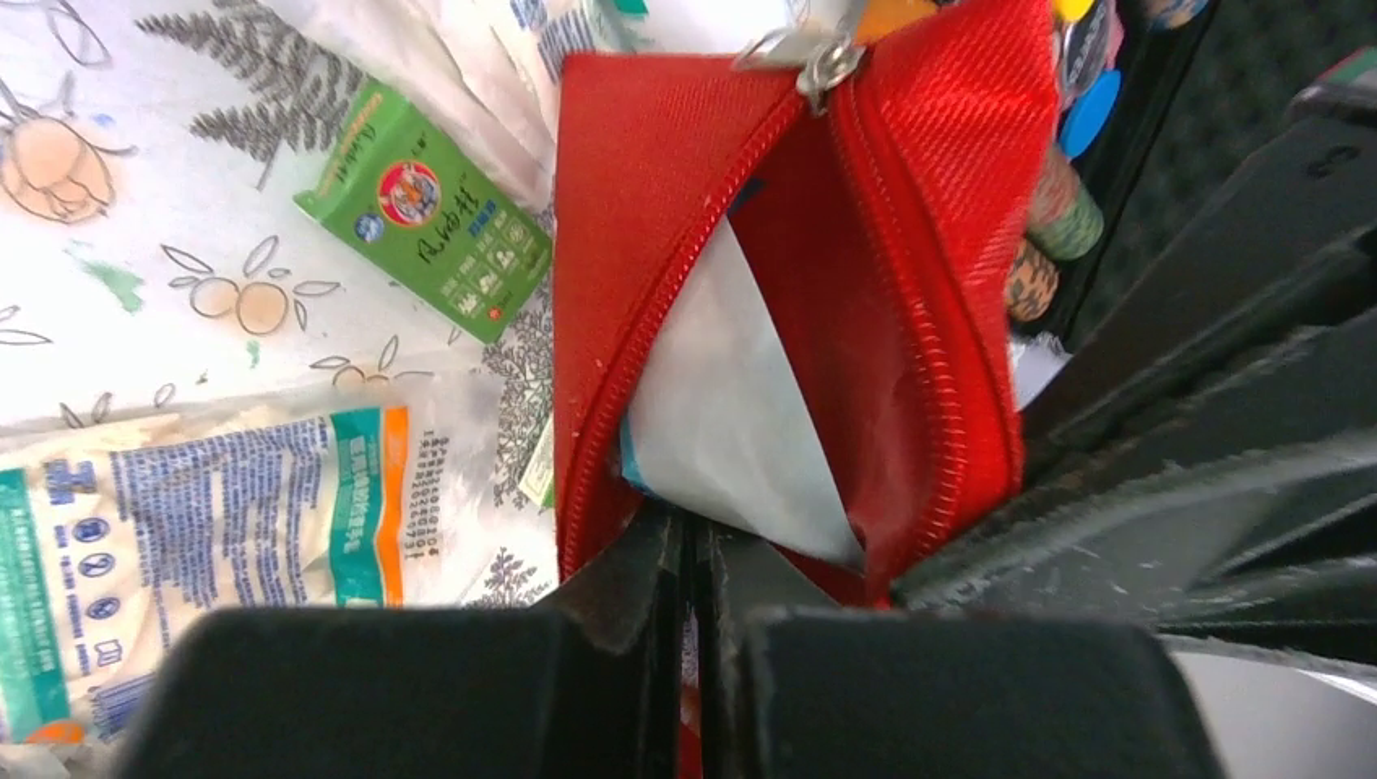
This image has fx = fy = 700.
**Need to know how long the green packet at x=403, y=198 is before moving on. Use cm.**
5.9 cm.

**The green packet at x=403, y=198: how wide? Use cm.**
3.4 cm.

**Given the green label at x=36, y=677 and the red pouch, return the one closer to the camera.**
The red pouch.

